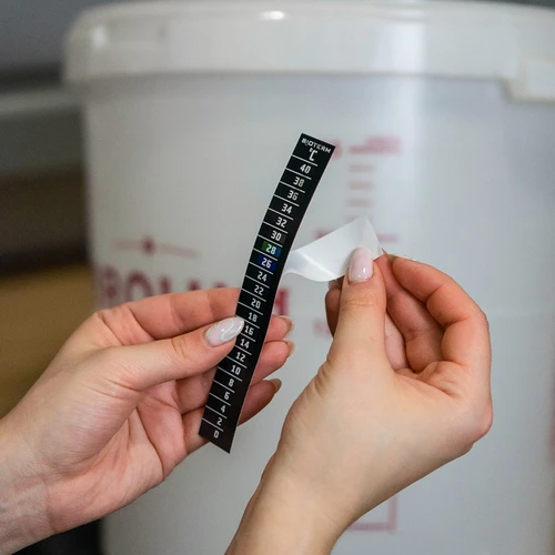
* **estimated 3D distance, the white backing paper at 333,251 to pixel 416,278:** 4 centimeters.
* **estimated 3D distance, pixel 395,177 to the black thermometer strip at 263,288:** 11 centimeters.
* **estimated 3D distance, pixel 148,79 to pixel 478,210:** 17 centimeters.
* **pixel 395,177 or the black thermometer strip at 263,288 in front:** The black thermometer strip at 263,288.
